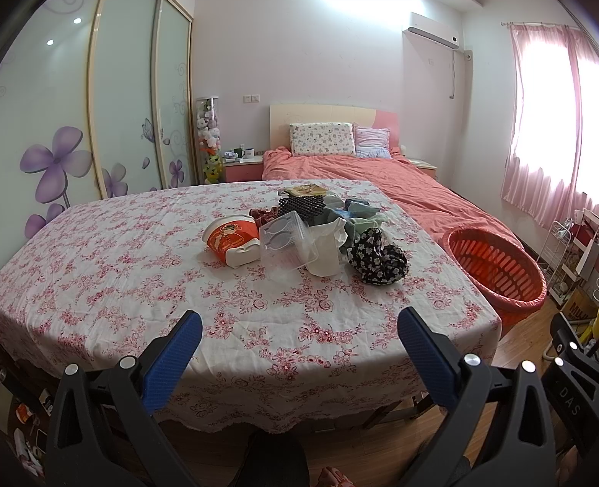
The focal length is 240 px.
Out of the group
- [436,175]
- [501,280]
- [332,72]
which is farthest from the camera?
[436,175]

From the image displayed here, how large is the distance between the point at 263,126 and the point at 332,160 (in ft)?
3.02

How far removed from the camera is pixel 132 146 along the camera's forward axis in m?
1.23

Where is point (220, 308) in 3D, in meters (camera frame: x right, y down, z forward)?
(-0.093, 0.077, 0.262)

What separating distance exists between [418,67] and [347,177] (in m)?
2.10

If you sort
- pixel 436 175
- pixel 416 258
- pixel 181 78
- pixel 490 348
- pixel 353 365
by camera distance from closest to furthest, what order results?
pixel 353 365
pixel 490 348
pixel 416 258
pixel 181 78
pixel 436 175

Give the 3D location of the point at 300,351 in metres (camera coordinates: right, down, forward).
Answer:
(0.000, 0.107, 0.217)

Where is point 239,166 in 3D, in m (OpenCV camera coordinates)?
(-0.603, -0.768, 2.226)

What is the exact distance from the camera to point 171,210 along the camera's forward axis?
51.4cm

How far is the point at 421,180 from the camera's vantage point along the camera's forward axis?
175.1 centimetres

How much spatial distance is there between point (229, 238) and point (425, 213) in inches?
46.04

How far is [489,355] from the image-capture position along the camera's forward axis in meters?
0.23

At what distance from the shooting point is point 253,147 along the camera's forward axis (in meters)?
2.50

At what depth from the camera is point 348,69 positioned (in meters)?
2.11

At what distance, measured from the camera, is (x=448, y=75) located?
2.11 meters

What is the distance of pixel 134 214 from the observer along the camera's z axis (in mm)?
501

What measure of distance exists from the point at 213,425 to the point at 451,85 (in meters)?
3.81

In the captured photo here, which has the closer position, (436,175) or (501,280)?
(501,280)

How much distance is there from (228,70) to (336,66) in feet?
3.91

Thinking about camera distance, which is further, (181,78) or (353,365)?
(181,78)

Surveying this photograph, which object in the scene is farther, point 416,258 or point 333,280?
point 416,258

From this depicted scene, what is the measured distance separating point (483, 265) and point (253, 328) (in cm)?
59.5

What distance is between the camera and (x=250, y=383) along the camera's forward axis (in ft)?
0.65
